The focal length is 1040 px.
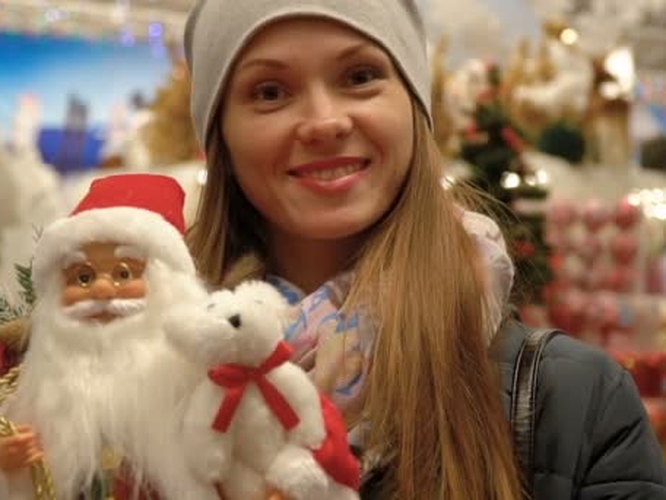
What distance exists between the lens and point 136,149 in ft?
15.0

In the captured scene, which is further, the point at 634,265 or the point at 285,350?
the point at 634,265

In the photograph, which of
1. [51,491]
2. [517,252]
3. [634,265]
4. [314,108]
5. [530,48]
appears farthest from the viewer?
[530,48]

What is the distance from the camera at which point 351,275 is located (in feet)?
4.17

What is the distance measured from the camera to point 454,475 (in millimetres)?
1111

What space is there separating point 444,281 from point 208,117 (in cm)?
37

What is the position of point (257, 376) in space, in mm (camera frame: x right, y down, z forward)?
(-67, 112, 923)

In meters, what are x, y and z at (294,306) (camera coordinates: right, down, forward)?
(-0.05, 0.07, 1.27)

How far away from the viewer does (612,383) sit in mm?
1200

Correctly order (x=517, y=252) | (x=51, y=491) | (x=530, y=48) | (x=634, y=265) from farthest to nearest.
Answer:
(x=530, y=48), (x=634, y=265), (x=517, y=252), (x=51, y=491)

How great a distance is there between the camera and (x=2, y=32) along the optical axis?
700 cm

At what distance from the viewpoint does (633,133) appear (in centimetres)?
518

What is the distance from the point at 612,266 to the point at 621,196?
712mm

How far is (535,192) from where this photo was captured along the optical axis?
362 cm

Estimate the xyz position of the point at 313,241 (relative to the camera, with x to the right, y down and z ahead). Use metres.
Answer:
(-0.03, -0.01, 1.33)

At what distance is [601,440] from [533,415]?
77mm

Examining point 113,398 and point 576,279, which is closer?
point 113,398

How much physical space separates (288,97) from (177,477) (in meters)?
0.49

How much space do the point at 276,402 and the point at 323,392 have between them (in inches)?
8.7

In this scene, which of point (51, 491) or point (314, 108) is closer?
point (51, 491)

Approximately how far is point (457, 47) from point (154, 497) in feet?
13.1

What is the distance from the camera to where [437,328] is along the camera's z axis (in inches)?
46.1

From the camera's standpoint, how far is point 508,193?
361cm
